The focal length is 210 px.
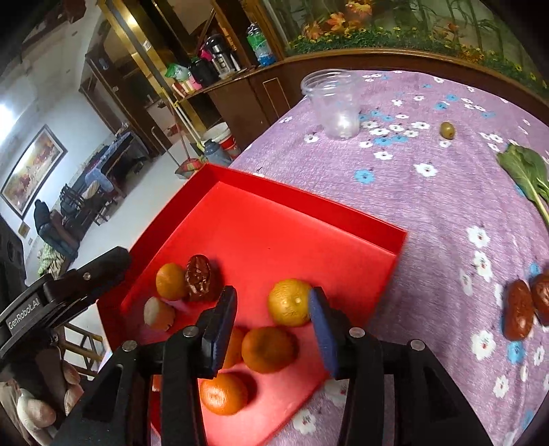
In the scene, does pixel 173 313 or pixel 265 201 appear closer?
pixel 173 313

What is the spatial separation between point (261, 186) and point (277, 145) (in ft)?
0.381

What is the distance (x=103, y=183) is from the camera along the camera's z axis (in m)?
2.382

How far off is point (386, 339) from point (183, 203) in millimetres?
253

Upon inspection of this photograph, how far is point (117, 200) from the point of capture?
2.733 meters

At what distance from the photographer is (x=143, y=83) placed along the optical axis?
284.1 cm

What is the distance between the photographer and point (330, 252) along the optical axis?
0.166 m

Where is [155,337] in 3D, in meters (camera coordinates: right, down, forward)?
(-0.119, 0.103, 0.175)

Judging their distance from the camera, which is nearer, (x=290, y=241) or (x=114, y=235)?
(x=290, y=241)

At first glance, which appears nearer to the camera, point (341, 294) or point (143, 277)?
point (341, 294)

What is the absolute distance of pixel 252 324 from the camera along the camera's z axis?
155 millimetres

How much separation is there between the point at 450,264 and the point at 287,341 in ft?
0.458

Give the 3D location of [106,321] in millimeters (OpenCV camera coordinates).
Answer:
(-190, 99, 173)

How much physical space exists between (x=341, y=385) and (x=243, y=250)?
0.143 meters

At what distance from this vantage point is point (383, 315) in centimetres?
12.8

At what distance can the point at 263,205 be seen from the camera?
218mm

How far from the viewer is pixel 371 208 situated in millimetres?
179

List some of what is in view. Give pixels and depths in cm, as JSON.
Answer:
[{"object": "yellowish mandarin", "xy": [289, 302], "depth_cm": 13.0}]
